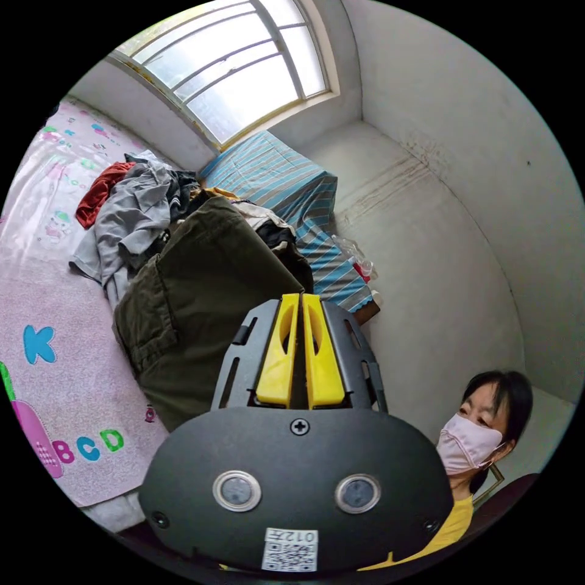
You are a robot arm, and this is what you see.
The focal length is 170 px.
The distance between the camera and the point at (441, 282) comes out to 1454 millimeters.
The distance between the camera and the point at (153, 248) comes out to 452 millimeters.
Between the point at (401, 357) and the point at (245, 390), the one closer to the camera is the point at (245, 390).
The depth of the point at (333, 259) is 1177 millimeters.
